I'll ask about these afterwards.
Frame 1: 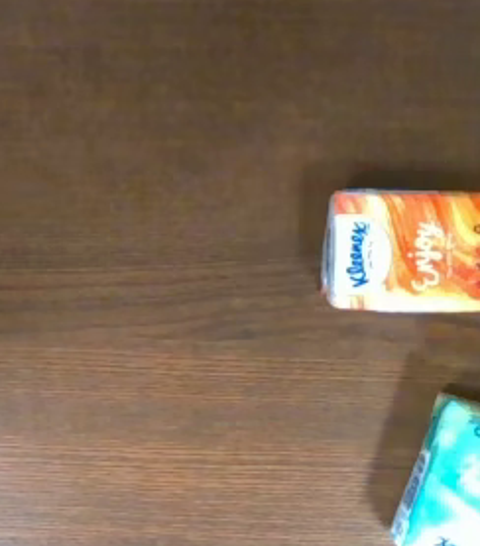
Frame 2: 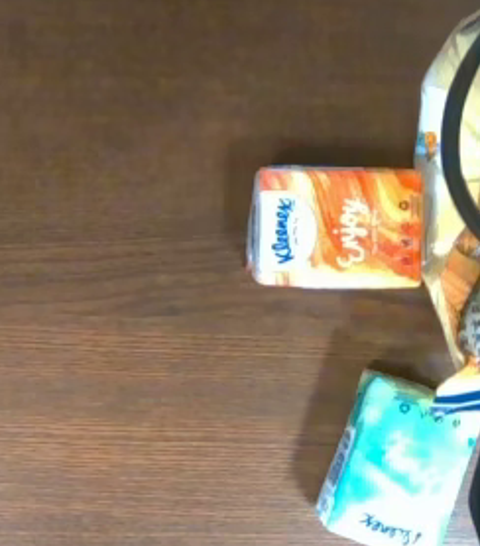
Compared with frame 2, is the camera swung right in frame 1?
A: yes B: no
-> B
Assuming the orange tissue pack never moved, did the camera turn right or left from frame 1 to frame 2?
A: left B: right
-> B
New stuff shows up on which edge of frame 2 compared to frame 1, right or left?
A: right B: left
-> A
